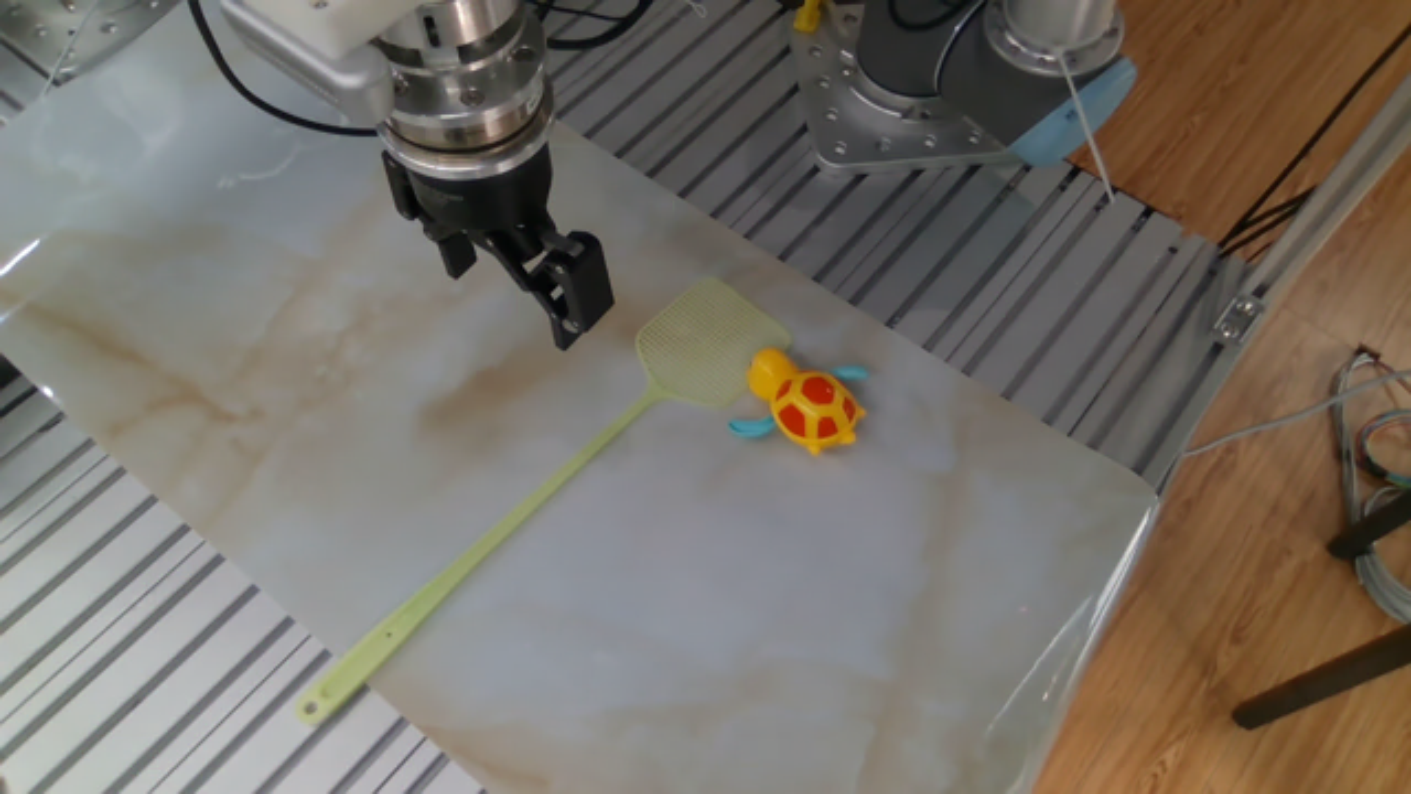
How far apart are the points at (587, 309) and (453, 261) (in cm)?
12.0
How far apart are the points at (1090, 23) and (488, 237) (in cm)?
51.8
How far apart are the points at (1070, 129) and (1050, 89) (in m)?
0.040
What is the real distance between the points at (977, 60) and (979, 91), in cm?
2.6
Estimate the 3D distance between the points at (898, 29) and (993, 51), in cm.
11.3
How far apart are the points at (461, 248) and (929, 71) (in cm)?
50.3
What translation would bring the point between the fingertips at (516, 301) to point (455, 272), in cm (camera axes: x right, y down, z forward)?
-4.0, -1.9, 0.5
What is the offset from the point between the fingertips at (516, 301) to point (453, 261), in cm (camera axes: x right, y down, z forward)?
-4.0, -2.5, -0.3
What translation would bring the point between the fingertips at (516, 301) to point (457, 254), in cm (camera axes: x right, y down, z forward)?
-3.7, -2.9, -0.3
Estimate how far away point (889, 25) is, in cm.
93.9
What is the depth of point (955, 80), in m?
0.912
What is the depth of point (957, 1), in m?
0.895
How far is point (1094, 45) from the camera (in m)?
0.814
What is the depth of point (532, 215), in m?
0.541
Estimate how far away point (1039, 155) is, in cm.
88.7
